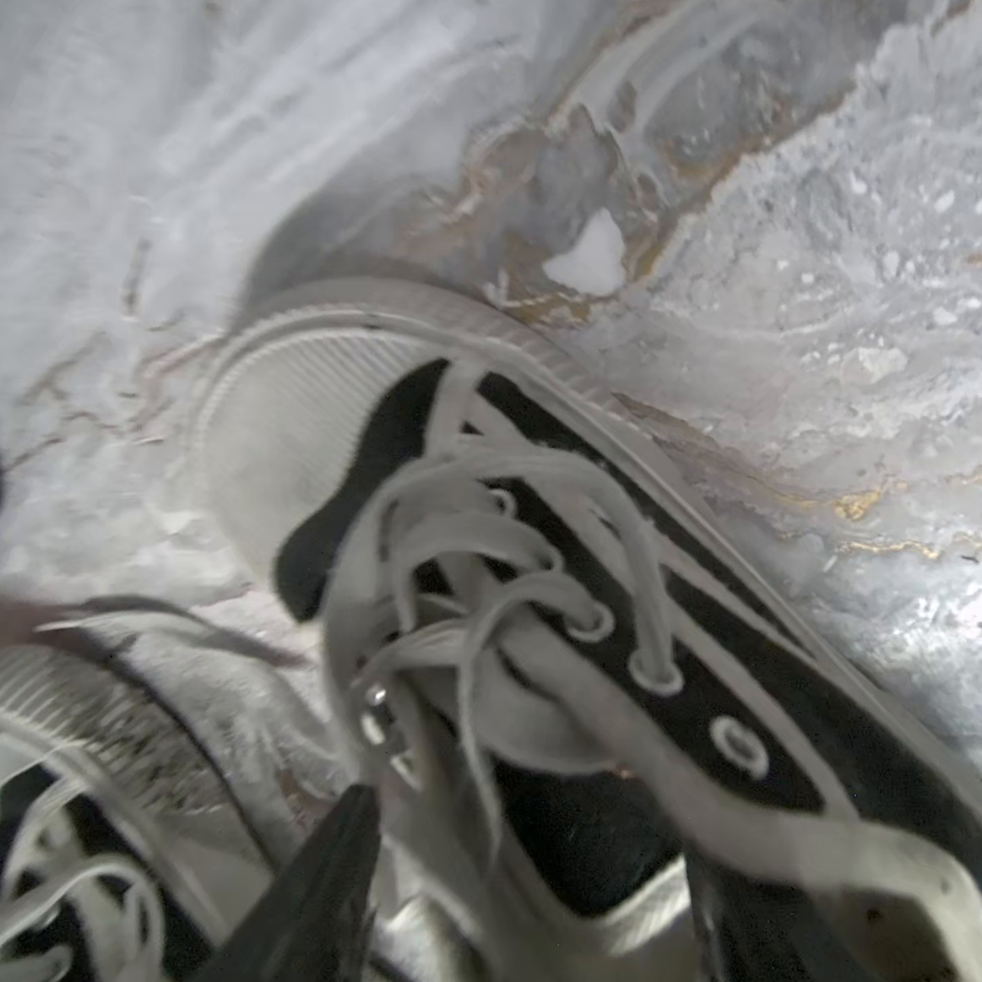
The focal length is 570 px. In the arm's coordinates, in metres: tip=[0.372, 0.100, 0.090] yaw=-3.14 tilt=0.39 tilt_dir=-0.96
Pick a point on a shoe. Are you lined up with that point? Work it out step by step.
Shoe: at (68, 793)
Going straight down, the gripper lands at: (599, 637)
Gap right in the image ≈ -0.162 m
Gap up in the image ≈ -0.050 m
Image right, in the arm's axes = (cos(yaw), sin(yaw)) = (cos(-3.14), sin(-3.14)) = (-1.000, -0.002)
Image up, in the arm's axes = (-sin(yaw), cos(yaw)) = (0.002, -1.000)
Move = gap right × image right + gap up × image up = -0.162 × (-1.000, -0.002) + (-0.050) × (0.002, -1.000) = (0.162, 0.050) m
Target = tip + move = (0.372, 0.100) + (0.162, 0.050) = (0.534, 0.150) m
Length of the move = √(0.162² + 0.050²) = 0.170 m
Lined up (within 0.02 m)? 0.170 ≥ 0.02, so no
